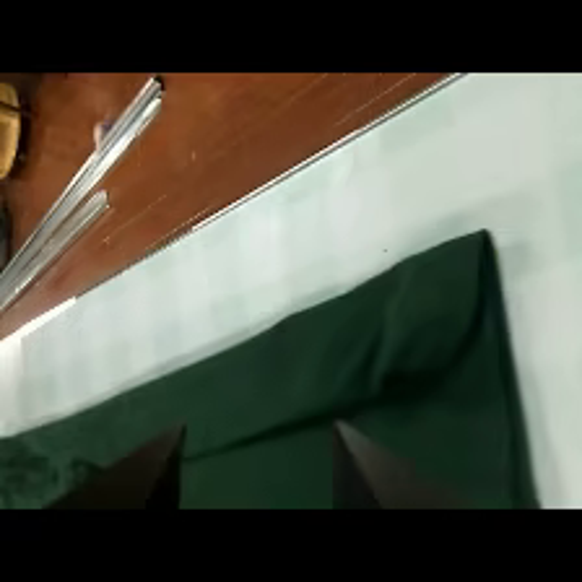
The point at [494, 481] has a depth from the camera of 0.25 m.
The point at [442, 133] appears at a camera distance of 0.27 m.
The depth at the point at [118, 357] is 0.50 m.
The point at [557, 437] has a depth from the camera of 0.23 m.
